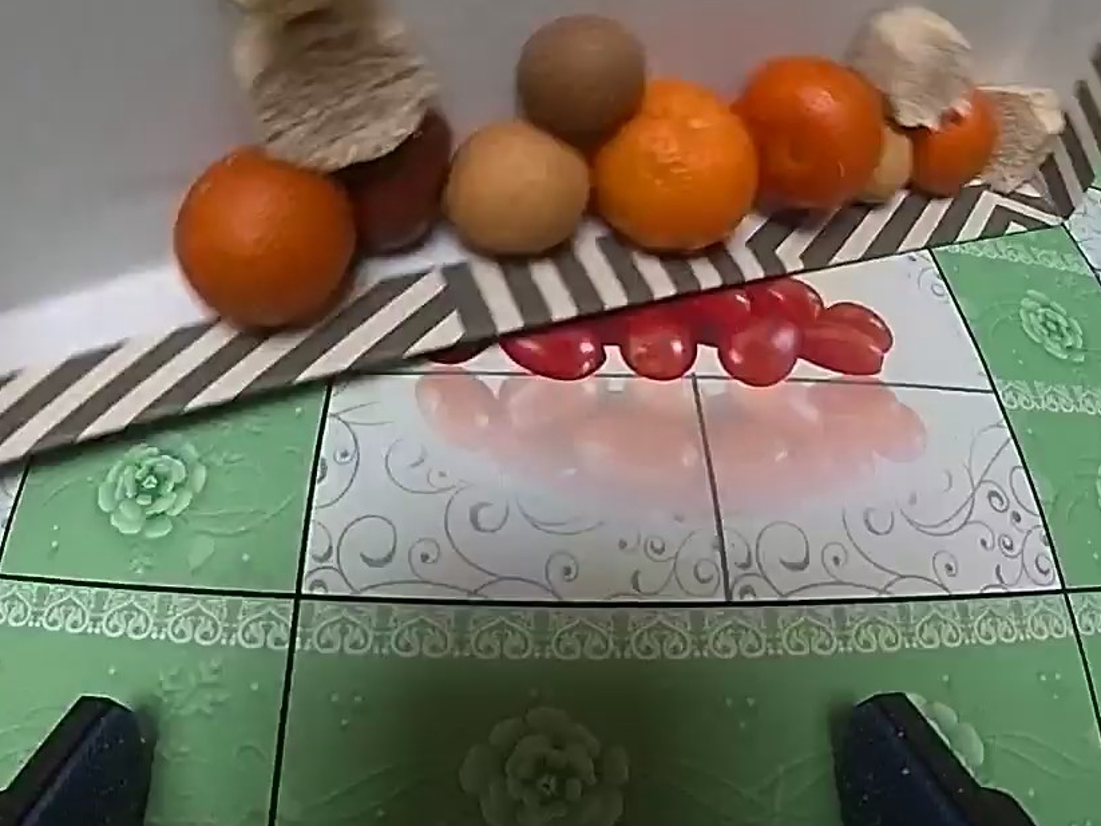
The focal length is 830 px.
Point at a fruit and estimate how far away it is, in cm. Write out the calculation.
Position in the image: (533, 178)
Edge pixels: (452, 163), (577, 225)
Size in the image = √((577 − 452)² + (225 − 163)²) = 140 px
Physical size ≈ 2.6 cm
Depth = focal length × physical size ÷ size in the image = 830 × 2.6 ÷ 140 = 15.4 cm
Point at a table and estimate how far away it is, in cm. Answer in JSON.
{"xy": [533, 660], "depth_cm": 12.0}
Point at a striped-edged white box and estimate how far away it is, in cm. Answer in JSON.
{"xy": [292, 372], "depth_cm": 14.6}
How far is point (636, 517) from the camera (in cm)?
13.4
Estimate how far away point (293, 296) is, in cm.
13.9
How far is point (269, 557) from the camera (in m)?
0.13
